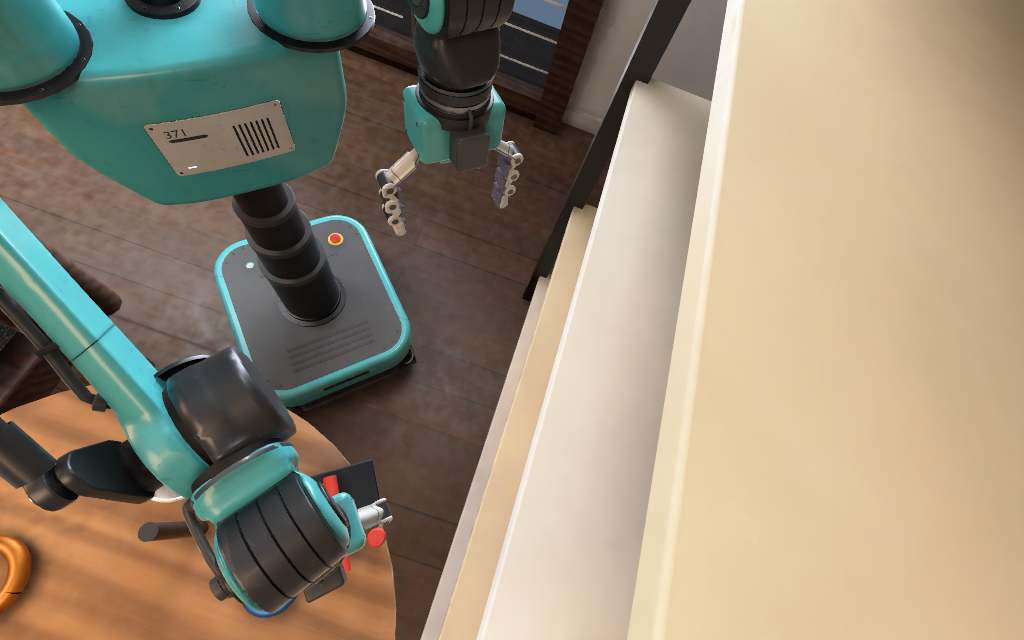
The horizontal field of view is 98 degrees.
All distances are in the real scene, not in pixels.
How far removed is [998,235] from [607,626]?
499 mm

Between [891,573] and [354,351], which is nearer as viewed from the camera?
[891,573]

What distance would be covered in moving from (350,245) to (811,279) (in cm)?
142.5

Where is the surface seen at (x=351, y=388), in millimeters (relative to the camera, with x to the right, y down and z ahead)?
(-512, 219, 1438)

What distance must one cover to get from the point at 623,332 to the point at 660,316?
0.069 m

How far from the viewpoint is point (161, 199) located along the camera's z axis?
2.411 feet

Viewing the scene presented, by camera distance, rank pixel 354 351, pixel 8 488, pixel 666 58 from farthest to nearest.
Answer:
1. pixel 666 58
2. pixel 354 351
3. pixel 8 488

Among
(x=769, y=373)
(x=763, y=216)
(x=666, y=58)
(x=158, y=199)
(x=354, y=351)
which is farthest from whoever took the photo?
(x=666, y=58)

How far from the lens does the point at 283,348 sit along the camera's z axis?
4.309 ft

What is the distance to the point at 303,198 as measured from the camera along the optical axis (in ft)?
5.879

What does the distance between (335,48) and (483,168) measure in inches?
56.12

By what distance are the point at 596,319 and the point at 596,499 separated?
0.800 feet

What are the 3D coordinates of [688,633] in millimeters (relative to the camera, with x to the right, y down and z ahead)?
(70, 125, 179)

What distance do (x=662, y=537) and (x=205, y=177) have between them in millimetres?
831

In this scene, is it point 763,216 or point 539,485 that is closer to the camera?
point 763,216

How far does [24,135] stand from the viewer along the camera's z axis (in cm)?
168.4

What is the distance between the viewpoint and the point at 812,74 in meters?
0.348

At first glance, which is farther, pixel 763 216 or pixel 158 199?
pixel 158 199

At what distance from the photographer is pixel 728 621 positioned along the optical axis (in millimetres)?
184

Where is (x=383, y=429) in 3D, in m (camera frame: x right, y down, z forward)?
(-0.428, 0.365, 1.503)

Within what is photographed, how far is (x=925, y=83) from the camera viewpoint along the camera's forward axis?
0.373 metres

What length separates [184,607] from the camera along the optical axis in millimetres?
578

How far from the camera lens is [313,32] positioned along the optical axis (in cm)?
60.8
